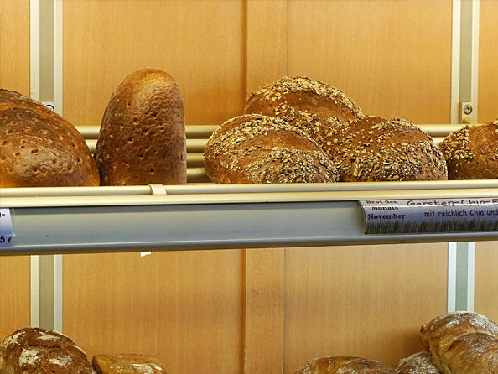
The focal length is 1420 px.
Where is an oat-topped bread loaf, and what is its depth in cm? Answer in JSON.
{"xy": [265, 154], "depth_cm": 186.1}
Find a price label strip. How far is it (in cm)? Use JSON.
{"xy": [453, 215], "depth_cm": 178.7}
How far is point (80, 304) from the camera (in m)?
2.302
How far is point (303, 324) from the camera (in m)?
2.452
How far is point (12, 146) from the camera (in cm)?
172.6
